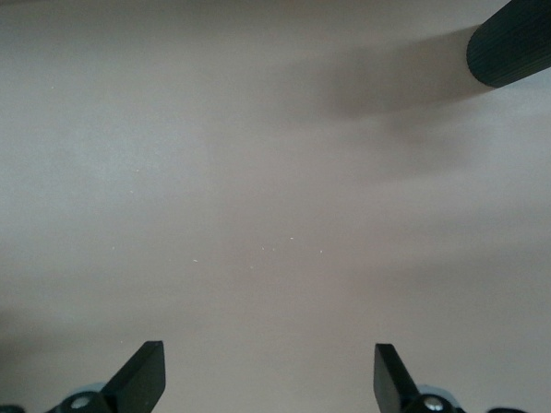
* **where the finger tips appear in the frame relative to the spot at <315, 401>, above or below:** above
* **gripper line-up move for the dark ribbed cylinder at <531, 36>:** 10.5 inches to the right, then 9.2 inches up
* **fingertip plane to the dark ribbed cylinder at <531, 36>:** 9.6 inches
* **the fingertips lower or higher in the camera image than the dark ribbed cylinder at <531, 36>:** lower
